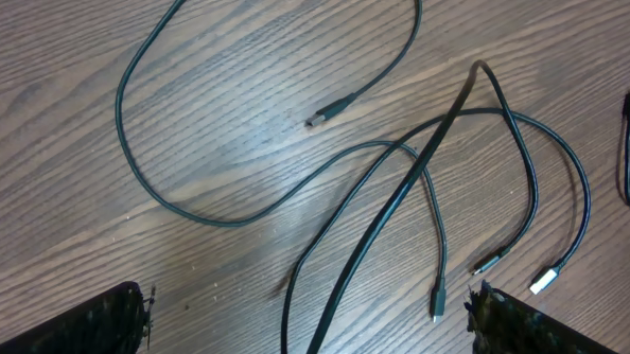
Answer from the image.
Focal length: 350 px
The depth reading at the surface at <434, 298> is 311 mm.
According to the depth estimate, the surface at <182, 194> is 278 mm from the camera.
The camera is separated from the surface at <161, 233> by 274 mm.
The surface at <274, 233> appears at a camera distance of 290 mm.
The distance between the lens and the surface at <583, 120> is 348 mm.
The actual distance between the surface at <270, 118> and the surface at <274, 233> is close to 98 mm.
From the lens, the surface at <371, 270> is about 304 mm away.
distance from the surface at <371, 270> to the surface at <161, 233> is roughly 179 mm
